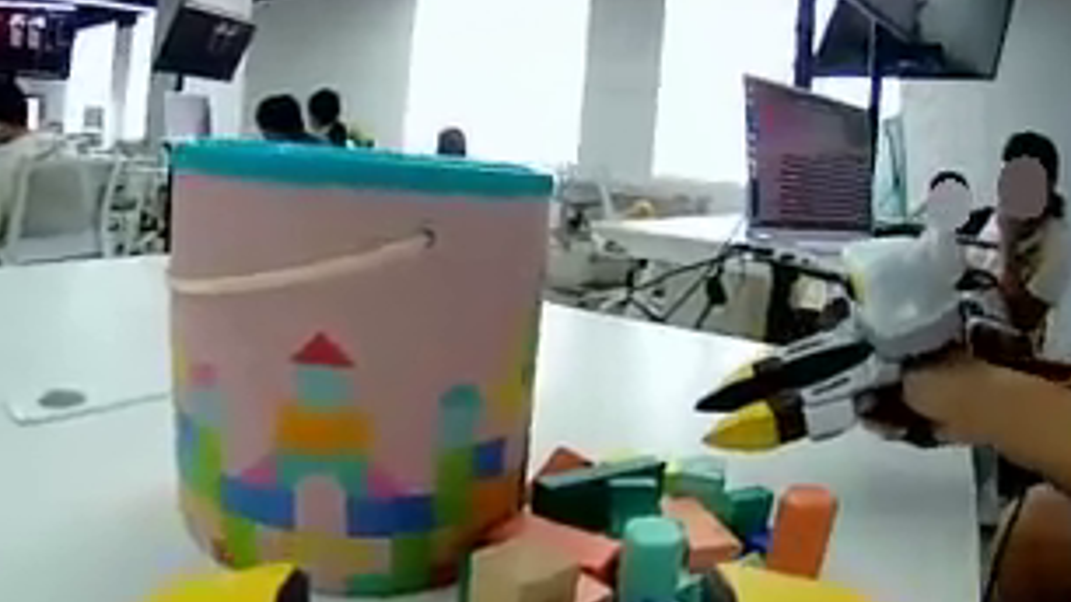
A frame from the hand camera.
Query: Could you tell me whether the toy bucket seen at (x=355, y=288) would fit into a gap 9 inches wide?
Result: Yep.
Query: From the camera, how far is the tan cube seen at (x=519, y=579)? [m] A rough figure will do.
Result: Approximately 0.24 metres.
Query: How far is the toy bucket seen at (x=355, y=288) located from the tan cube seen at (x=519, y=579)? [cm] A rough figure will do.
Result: The distance is about 13 centimetres.
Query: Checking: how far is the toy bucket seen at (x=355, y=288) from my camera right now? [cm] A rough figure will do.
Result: Maybe 29 centimetres.
